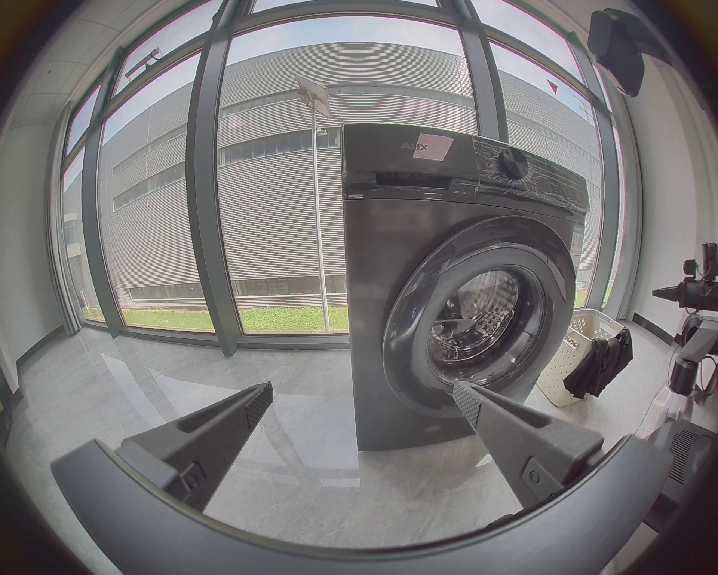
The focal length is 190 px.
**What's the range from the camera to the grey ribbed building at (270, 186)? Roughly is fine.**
83 cm.

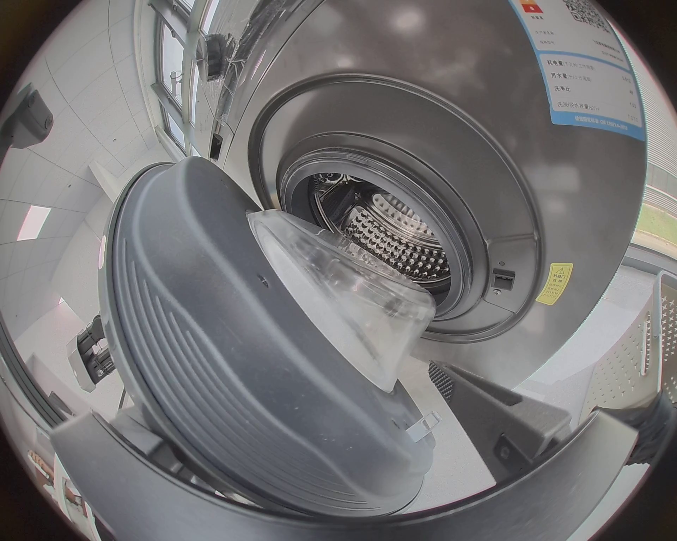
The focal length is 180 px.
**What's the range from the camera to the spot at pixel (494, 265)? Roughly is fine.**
13 cm.

